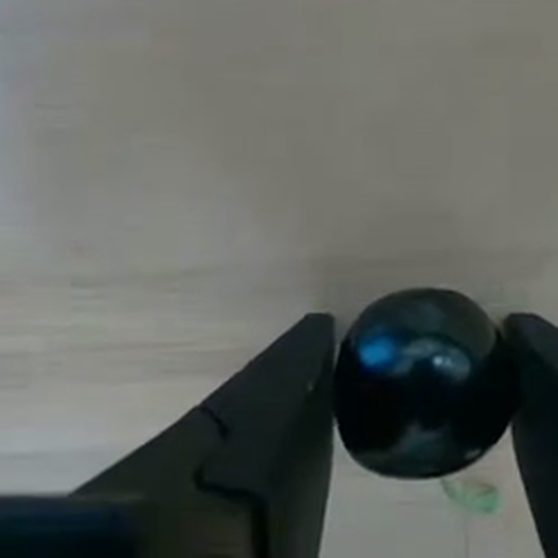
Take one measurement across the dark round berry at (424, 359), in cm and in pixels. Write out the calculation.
True size ~ 2.4 cm
Edges: (424, 289), (424, 477)
Size in pixels = 477 - 289 = 188 px
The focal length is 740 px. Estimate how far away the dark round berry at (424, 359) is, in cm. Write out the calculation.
Depth = focal length * true size / size in pixels = 740 * 2.4 / 188 = 9.4 cm
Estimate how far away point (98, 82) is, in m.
0.090
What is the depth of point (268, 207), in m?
0.100
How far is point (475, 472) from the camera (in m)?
0.128
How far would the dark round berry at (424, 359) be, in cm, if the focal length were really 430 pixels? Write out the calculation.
Depth = focal length * true size / size in pixels = 430 * 2.4 / 188 = 5.5 cm
